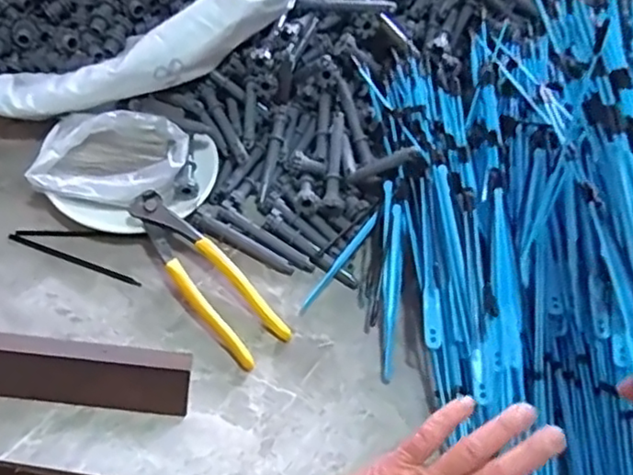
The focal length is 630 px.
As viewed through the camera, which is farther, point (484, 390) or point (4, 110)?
point (4, 110)

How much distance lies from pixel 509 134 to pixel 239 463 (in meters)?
0.364

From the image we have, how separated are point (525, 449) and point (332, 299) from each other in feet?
0.603

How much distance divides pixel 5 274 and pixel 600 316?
460 mm

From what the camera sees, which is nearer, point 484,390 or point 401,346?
point 484,390

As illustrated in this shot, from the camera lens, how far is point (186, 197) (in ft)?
1.773

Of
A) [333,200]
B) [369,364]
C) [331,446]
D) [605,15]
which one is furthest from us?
[605,15]

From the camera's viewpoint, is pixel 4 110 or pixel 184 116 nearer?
pixel 4 110

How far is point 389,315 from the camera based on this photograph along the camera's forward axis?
0.510m

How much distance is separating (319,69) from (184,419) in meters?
0.340

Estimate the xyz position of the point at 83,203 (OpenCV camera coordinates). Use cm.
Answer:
(-19.7, -2.9, 51.0)

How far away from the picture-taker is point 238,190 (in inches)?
22.11

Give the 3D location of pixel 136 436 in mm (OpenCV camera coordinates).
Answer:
(-128, 142, 425)

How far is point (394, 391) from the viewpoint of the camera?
1.613 feet

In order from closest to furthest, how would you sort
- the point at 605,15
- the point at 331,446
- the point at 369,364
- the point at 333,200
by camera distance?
1. the point at 331,446
2. the point at 369,364
3. the point at 333,200
4. the point at 605,15

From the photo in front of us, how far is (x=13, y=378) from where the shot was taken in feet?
1.381

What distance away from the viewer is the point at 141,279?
50.1 cm

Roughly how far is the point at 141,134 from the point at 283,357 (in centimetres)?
23.3

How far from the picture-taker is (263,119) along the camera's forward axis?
1.957 feet

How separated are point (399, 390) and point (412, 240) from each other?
122 mm

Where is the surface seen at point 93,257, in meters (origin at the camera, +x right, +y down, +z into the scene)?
(-0.187, 0.017, 0.504)

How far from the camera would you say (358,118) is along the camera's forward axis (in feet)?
1.990

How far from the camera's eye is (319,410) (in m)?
0.466
